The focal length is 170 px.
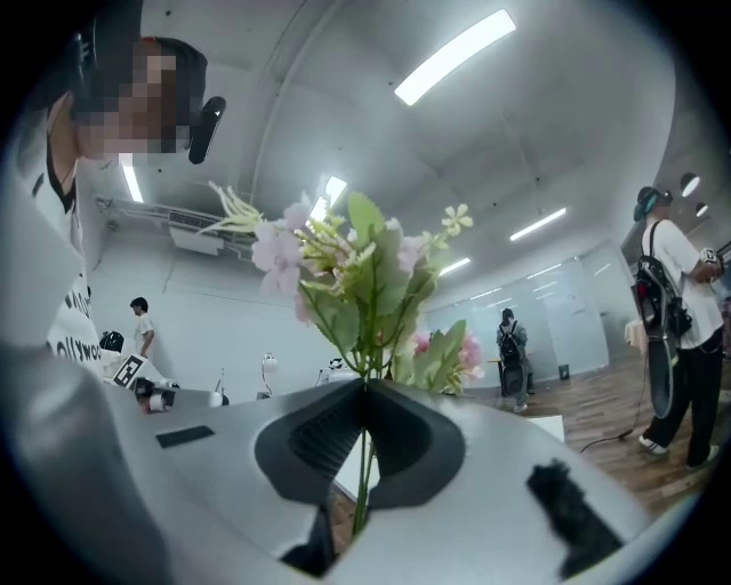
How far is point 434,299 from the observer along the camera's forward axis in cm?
523.1

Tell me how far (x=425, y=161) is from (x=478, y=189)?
125.7cm

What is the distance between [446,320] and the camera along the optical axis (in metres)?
4.766

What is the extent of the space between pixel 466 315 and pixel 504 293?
3.767 feet

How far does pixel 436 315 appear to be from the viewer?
5.062 meters

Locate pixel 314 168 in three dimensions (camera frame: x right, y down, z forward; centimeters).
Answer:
(-78.7, -185.2, 219.5)

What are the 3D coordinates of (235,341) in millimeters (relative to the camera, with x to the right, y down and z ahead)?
(-2380, 880, 2622)

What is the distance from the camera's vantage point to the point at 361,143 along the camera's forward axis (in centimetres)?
192.5

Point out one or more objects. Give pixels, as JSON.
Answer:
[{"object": "stems", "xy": [363, 458]}]

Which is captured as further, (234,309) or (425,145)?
(234,309)

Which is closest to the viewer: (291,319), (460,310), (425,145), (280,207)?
(425,145)

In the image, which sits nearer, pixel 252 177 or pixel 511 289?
pixel 252 177

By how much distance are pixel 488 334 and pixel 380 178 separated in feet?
13.649

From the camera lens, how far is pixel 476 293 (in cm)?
417.9

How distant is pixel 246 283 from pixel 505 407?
5109 millimetres

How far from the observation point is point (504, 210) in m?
2.827

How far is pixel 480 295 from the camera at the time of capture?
4075 mm

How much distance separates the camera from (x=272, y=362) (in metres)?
1.200
